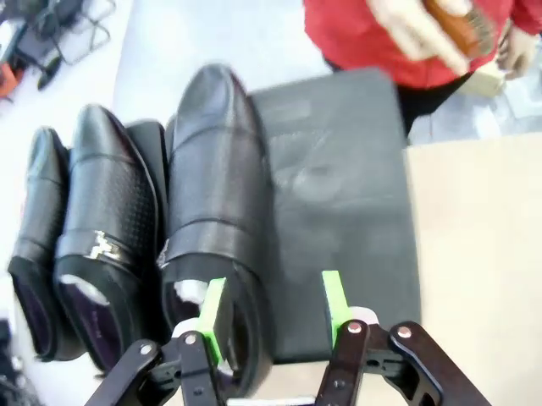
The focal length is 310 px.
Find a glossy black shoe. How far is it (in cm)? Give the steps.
Position in the image: (218, 182)
Edge pixels: (168, 230), (264, 230)
Size in the image = 264 − 168 = 96 px
Real size ≈ 6.9 cm
Distance from the camera = focal length × real size / size in the image = 310 × 6.9 / 96 = 22.3 cm
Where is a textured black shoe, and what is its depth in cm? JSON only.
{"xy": [57, 342], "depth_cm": 24.3}
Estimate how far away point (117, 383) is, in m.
0.072
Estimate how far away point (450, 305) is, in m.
0.294
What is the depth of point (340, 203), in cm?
25.3
